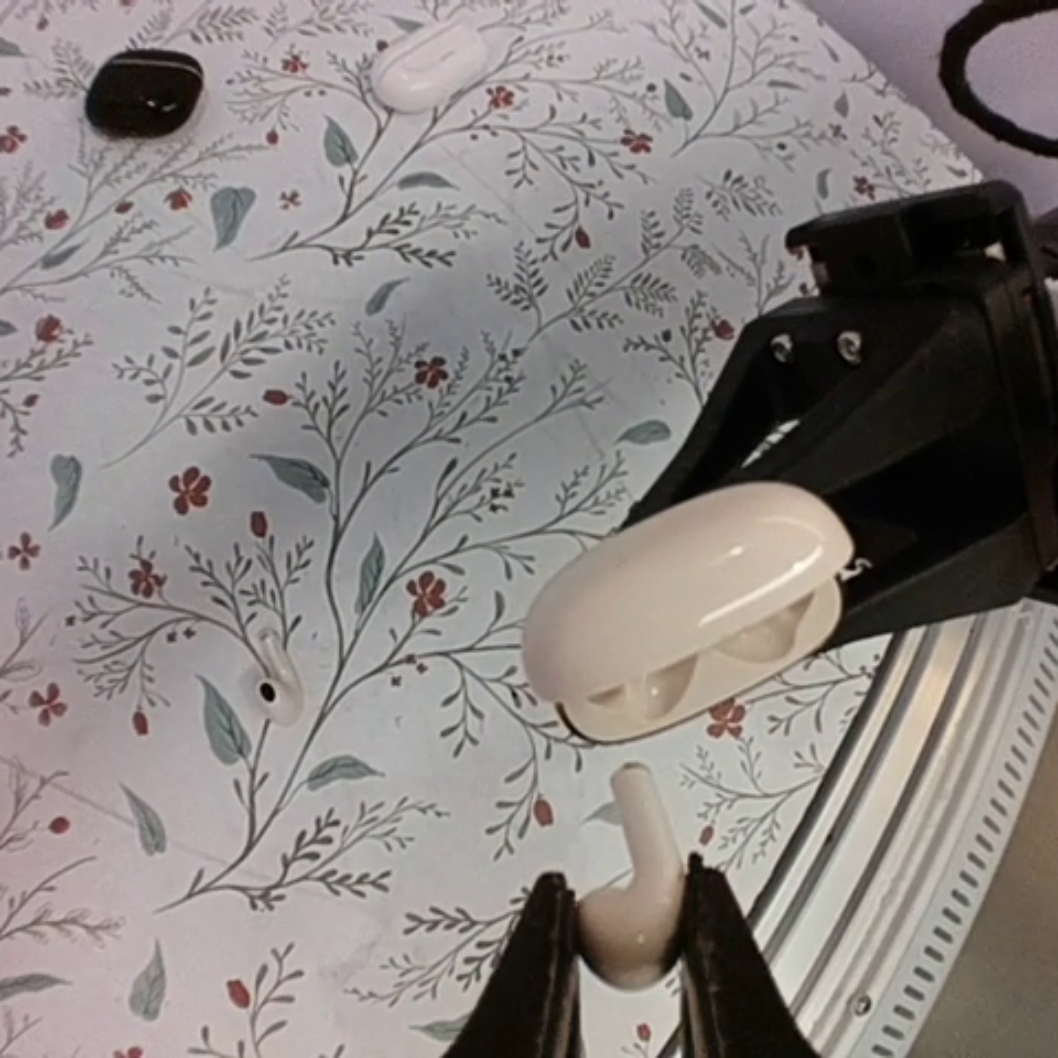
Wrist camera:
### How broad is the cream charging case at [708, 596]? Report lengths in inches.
The real-world width of the cream charging case at [708, 596] is close to 2.0 in.

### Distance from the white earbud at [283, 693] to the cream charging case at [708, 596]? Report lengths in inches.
From the cream charging case at [708, 596] to the white earbud at [283, 693] it is 7.5 in.

